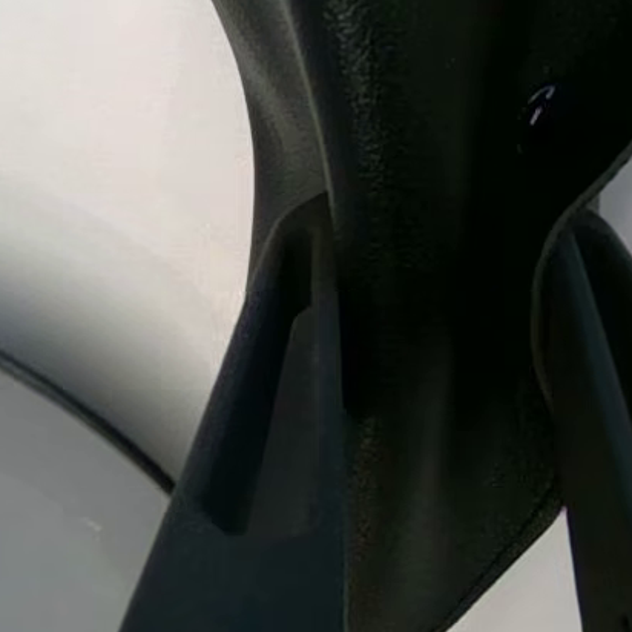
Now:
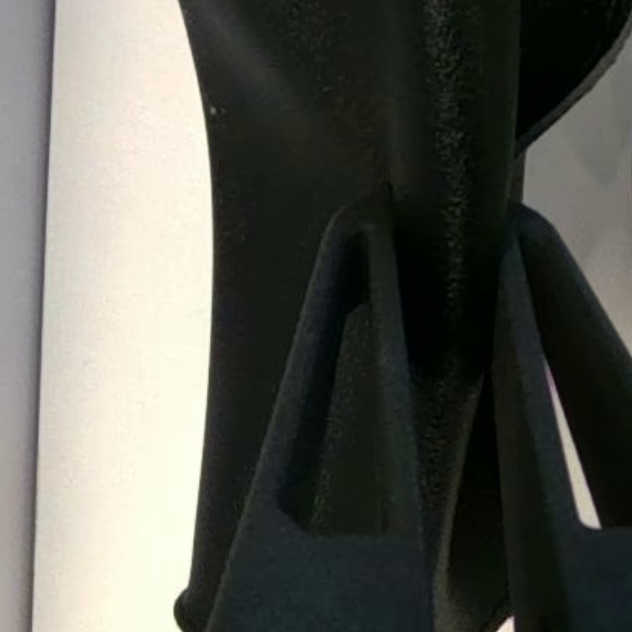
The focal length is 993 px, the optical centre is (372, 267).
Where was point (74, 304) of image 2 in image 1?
out of view
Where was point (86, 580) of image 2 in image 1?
out of view
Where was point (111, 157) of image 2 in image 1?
out of view
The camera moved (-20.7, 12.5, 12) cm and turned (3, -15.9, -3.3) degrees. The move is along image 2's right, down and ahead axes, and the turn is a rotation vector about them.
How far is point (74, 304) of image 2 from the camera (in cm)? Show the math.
Match in image 1: out of view, so can't triangulate
Depth by eye ≈ 31.4 cm
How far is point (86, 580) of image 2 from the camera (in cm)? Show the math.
Match in image 1: out of view, so can't triangulate
Depth by eye ≈ 35.7 cm
